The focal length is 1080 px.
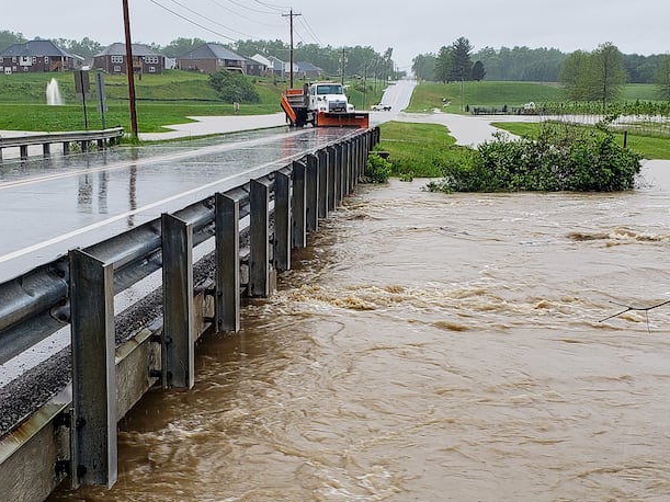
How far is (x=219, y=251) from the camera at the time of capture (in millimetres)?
9691

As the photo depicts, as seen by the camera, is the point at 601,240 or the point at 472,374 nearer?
the point at 472,374

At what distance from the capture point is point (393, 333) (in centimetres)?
1101

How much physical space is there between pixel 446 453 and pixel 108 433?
2565mm

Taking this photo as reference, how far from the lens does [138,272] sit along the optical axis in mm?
7358

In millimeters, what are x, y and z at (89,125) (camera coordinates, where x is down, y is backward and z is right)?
(-6248, -53028, -12230)

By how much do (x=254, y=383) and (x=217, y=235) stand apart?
4.99 ft

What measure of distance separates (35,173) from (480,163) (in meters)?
13.3

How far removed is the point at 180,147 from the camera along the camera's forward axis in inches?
1305

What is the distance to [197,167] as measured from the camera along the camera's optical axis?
2271 centimetres

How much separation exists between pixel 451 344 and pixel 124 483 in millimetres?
4940

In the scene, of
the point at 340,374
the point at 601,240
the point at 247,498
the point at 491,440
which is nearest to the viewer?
the point at 247,498

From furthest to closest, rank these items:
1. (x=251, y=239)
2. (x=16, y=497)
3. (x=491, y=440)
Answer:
(x=251, y=239)
(x=491, y=440)
(x=16, y=497)

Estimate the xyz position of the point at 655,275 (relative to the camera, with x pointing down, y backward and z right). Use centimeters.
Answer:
(37, -1599, 460)

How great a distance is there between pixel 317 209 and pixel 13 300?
13595mm

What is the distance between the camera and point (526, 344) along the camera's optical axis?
1086 centimetres

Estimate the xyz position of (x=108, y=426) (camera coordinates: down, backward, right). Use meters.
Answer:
(0.97, -5.79, -1.25)

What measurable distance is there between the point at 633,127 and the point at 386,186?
4890 centimetres

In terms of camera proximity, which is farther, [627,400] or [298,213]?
[298,213]

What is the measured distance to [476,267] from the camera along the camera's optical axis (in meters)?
15.7

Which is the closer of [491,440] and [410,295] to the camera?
[491,440]

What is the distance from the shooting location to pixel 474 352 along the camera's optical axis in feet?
34.0

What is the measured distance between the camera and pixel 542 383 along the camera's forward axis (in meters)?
9.35
